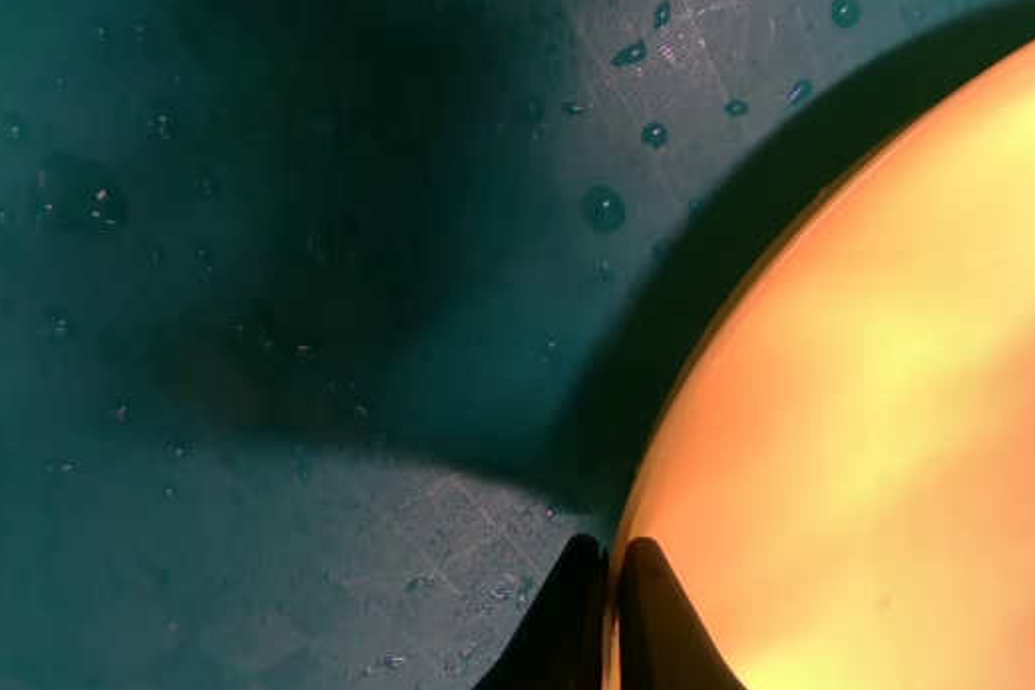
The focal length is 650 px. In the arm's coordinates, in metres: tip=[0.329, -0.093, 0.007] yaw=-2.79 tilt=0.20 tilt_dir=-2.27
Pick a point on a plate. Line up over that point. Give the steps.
Plate: at (968, 380)
Where the gripper would land: (592, 515)
Error right in the picture: about 0.063 m
Error up in the picture: about 0.022 m
Picture right, in the arm's axes = (cos(yaw), sin(yaw)) = (cos(-2.79), sin(-2.79)) = (-0.939, -0.344)
Picture up, in the arm's axes = (-sin(yaw), cos(yaw)) = (0.344, -0.939)
Move = error right * picture right + error up * picture up = 0.063 * (-0.939, -0.344) + 0.022 * (0.344, -0.939) = (-0.052, -0.042) m
New position = tip + move = (0.329, -0.093) + (-0.052, -0.042) = (0.277, -0.135) m
Length of the move = sqrt((-0.052)^2 + (-0.042)^2) = 0.067 m
Lined up already (within 0.02 m)? 0.067 >= 0.02, so no
